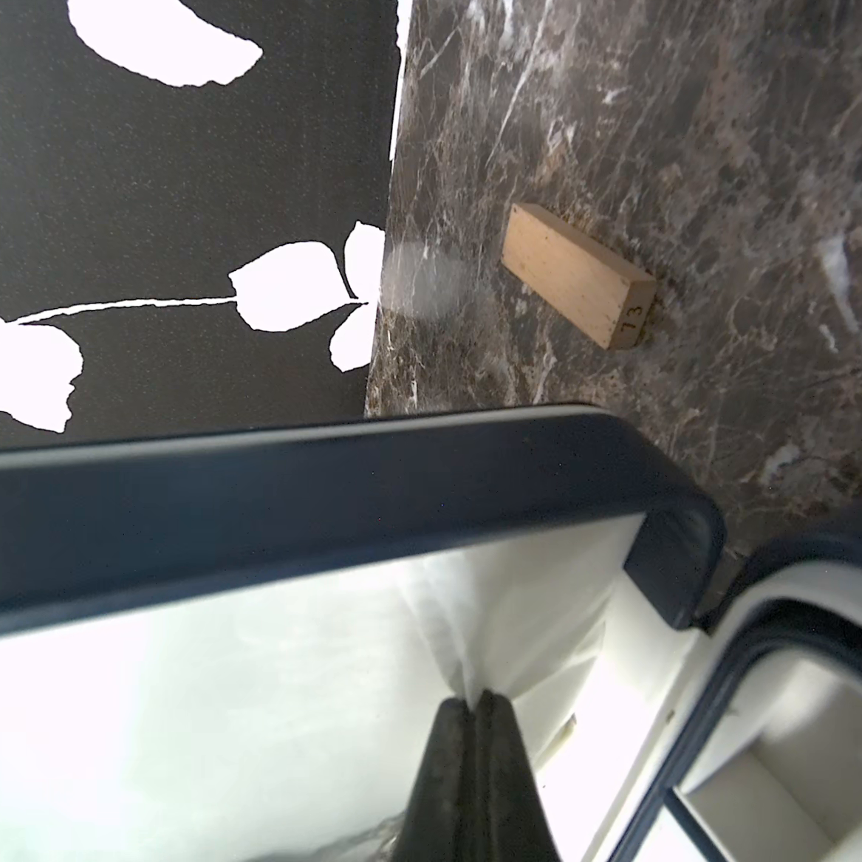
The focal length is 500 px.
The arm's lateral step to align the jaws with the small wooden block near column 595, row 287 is four centimetres right.
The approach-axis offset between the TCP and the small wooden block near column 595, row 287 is twelve centimetres.
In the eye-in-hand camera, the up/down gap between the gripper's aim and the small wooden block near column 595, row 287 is five centimetres up.
